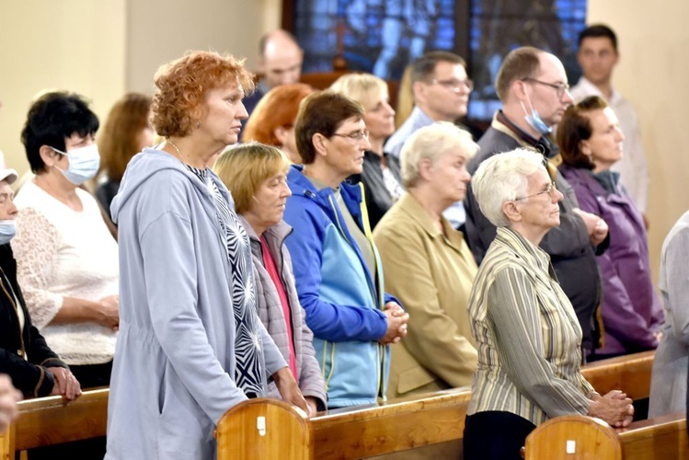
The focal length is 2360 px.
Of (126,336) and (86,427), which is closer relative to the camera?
(126,336)

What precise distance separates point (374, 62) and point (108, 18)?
109 inches

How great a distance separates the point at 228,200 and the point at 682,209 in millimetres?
8488

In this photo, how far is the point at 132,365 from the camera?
5.57 m

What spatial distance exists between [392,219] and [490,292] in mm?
2234

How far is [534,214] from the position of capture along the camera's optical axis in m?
6.50

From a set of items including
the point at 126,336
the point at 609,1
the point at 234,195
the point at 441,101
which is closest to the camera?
the point at 126,336

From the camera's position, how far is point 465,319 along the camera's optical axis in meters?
8.34

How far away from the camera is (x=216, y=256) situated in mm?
5621

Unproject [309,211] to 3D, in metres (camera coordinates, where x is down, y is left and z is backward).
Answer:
(-0.06, 0.11, -7.34)

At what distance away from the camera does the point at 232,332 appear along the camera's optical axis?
18.5 feet

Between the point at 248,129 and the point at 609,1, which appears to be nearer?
the point at 248,129

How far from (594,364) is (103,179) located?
2.66 meters

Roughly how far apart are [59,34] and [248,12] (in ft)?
7.13

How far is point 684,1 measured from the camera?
14.2m

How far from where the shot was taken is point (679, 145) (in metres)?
14.3

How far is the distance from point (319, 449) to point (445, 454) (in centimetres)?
133

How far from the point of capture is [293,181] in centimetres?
754

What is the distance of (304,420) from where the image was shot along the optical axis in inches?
221

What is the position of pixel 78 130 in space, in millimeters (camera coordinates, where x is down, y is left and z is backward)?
(-347, 925, -8203)

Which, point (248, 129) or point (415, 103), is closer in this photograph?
point (248, 129)

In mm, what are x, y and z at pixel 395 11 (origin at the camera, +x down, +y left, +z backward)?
(-1597, -370, -17234)

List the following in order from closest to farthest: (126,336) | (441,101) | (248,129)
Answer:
(126,336) → (248,129) → (441,101)
